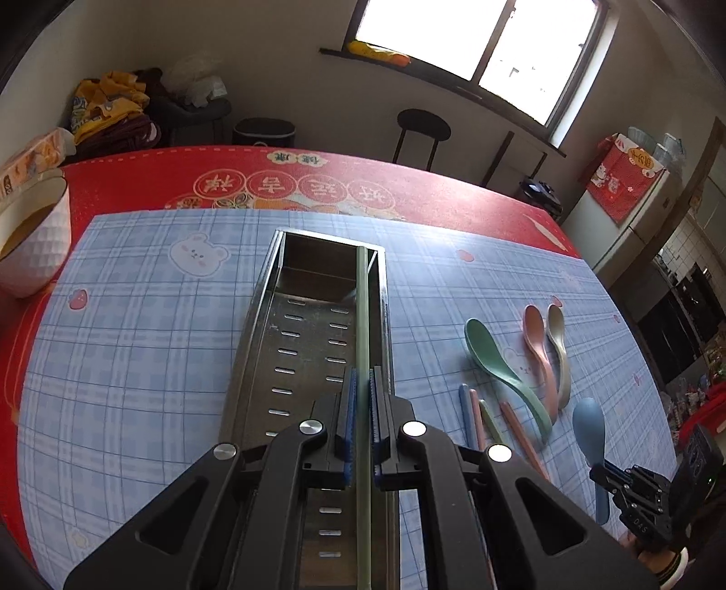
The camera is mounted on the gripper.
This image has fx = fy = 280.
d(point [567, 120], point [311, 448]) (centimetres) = 205.0
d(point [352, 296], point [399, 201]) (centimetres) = 22.2
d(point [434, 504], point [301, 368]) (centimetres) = 16.2
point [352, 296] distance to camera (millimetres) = 254
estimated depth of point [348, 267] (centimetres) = 25.5
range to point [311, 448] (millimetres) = 71
